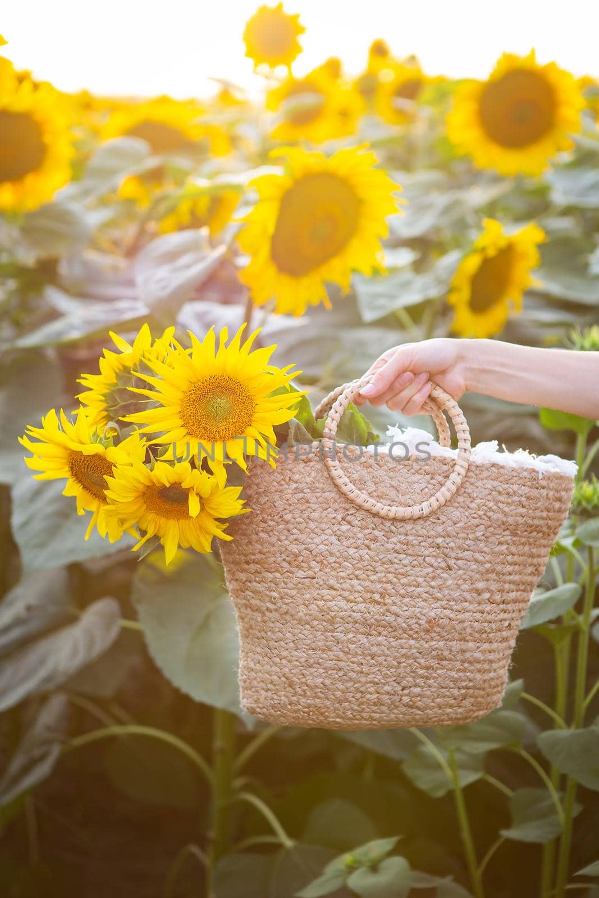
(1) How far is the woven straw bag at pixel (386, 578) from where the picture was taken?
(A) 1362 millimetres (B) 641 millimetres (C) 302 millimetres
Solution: A
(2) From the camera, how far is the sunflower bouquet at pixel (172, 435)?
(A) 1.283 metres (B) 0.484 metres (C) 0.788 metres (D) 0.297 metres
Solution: A
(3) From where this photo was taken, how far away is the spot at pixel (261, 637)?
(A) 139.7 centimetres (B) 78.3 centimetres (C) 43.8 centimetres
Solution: A
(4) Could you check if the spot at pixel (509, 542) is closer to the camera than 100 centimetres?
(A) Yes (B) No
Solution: B
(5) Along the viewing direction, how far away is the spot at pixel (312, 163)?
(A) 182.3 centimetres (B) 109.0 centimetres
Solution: A
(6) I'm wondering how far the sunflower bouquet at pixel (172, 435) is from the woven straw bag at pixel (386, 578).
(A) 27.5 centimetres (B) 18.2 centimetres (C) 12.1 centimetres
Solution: A
